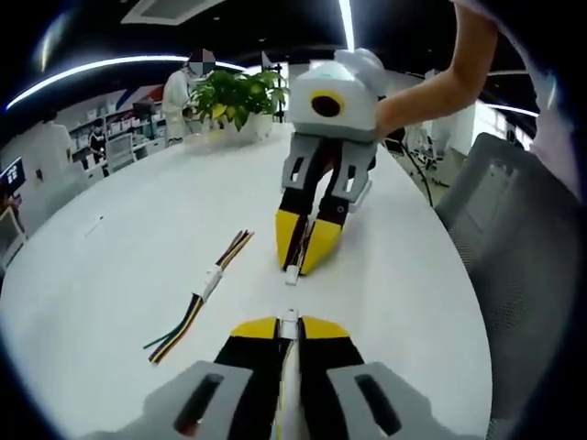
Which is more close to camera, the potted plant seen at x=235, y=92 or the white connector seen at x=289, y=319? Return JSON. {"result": "white connector"}
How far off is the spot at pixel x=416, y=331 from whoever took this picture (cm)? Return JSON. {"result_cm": 10.6}
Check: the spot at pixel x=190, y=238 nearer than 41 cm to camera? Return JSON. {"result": true}
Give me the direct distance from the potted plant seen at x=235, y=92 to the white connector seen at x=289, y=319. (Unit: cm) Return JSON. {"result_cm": 68.6}
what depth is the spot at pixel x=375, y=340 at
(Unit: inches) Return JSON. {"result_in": 4.2}
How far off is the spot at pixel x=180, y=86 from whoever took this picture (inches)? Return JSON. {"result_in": 40.4}
